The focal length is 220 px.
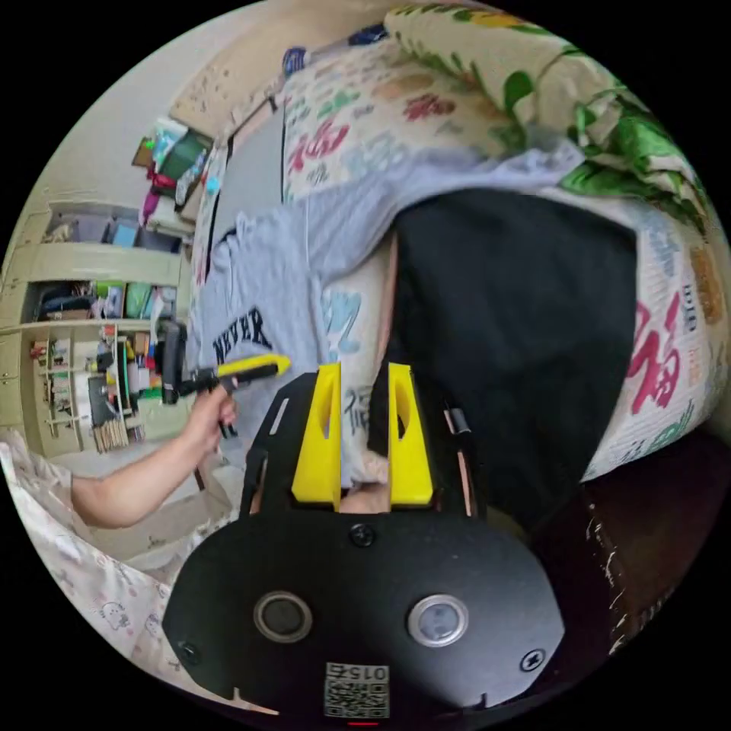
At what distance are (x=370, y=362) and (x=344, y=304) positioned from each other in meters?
0.100

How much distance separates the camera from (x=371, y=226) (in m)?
0.281

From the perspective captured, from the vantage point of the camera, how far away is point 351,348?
0.333 m

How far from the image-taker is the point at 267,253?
40.5 cm

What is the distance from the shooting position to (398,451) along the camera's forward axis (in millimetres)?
74

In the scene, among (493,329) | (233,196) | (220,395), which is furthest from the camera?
(233,196)

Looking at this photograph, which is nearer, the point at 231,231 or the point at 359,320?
the point at 359,320

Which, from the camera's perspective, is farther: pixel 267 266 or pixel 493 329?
pixel 267 266

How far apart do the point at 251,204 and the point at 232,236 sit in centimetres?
11.3

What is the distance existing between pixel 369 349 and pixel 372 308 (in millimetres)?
60

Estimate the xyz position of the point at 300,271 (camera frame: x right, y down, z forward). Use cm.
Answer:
(-12.4, -18.6, 36.4)

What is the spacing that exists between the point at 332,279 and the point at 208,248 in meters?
0.730

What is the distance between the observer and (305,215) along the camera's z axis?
354 millimetres

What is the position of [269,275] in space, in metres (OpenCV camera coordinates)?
(-0.204, -0.202, 0.398)

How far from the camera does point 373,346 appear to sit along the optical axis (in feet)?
1.033

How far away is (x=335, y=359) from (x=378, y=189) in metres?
0.286

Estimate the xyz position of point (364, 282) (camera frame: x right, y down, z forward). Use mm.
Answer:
(-4, -136, 309)

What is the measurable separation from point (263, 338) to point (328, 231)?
0.237 metres

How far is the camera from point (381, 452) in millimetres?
283

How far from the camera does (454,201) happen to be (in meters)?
0.185

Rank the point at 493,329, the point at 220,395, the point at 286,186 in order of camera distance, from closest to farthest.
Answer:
1. the point at 493,329
2. the point at 220,395
3. the point at 286,186

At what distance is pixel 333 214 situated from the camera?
323 millimetres
